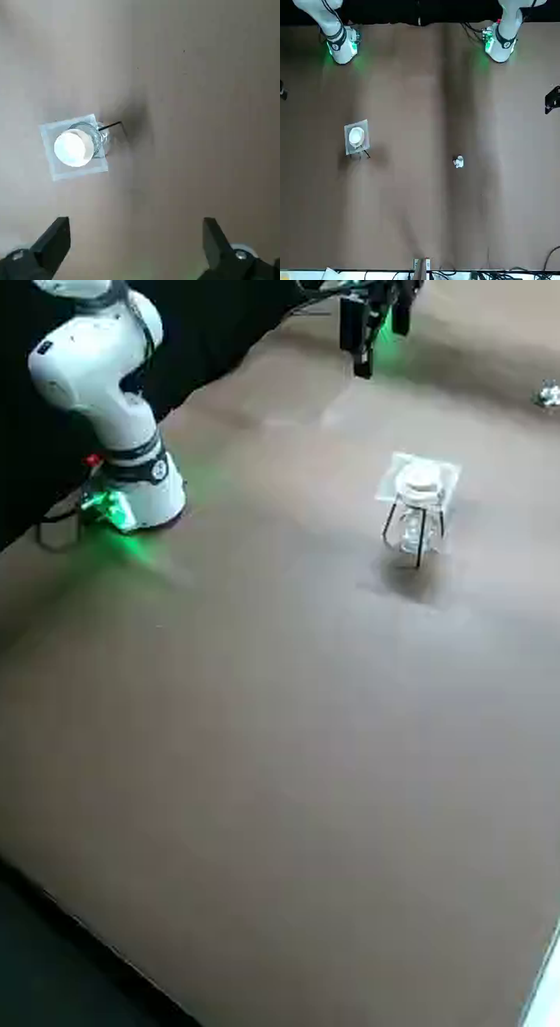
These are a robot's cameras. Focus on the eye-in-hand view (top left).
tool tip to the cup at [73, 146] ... 0.365 m
